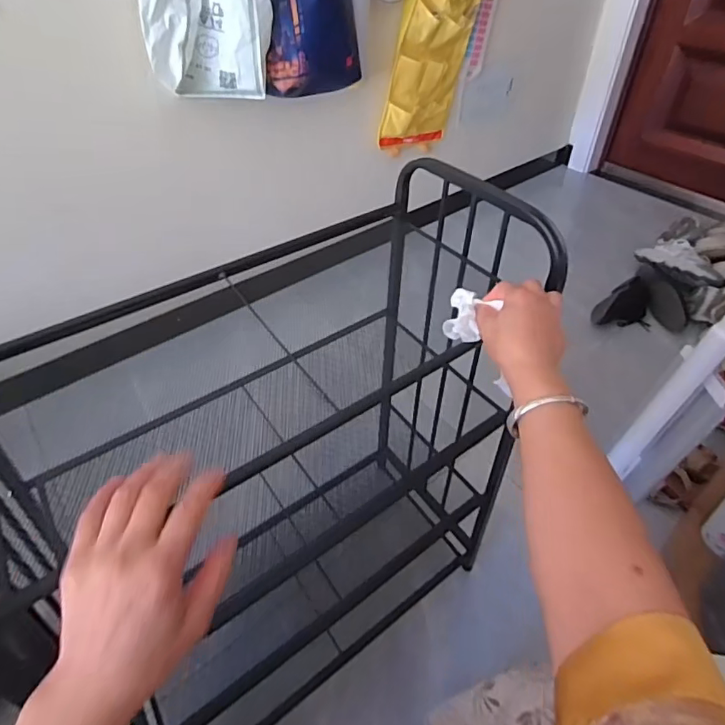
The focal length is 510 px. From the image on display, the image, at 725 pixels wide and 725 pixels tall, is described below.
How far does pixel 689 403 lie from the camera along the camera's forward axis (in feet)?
2.60

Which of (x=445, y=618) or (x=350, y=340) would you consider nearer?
(x=445, y=618)

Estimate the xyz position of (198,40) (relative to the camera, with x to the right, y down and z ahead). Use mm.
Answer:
(-355, -696, 977)

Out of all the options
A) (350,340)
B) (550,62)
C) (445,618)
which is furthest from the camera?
(550,62)

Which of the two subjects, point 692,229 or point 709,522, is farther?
point 692,229

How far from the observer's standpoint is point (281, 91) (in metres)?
1.09

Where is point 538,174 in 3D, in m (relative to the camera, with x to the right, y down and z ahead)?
(0.896, -0.977, 2.490)

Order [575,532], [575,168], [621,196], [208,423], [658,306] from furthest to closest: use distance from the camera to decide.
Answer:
[575,168]
[621,196]
[658,306]
[208,423]
[575,532]

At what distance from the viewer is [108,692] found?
318 mm

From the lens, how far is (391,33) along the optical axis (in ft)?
4.29

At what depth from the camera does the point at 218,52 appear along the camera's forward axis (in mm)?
1009

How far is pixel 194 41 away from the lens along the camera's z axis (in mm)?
972

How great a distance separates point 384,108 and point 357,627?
1.32 m

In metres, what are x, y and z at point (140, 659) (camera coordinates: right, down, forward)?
(-0.131, 0.168, 0.326)

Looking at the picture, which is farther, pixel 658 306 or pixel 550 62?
pixel 550 62

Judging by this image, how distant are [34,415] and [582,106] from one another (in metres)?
2.48

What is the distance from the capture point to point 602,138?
2338 millimetres

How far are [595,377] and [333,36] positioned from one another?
111.0cm

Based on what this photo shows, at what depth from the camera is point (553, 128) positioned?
7.366ft

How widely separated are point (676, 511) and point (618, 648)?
1.00m

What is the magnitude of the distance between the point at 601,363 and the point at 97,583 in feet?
4.54

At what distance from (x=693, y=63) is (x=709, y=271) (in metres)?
1.08

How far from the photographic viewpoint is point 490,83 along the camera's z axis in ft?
6.12
